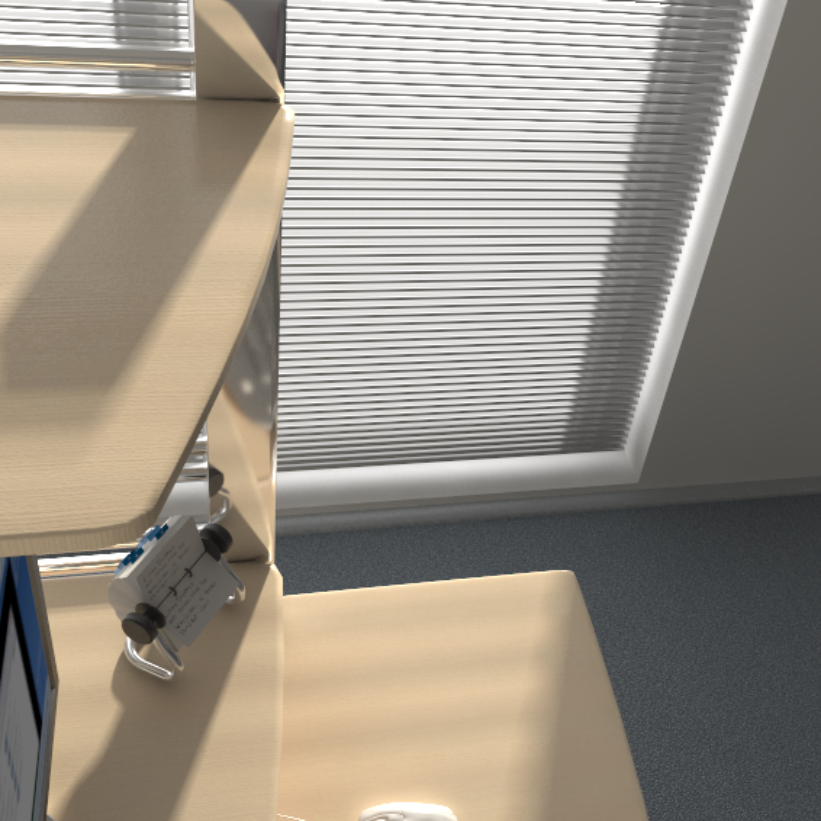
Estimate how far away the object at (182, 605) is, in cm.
135.3
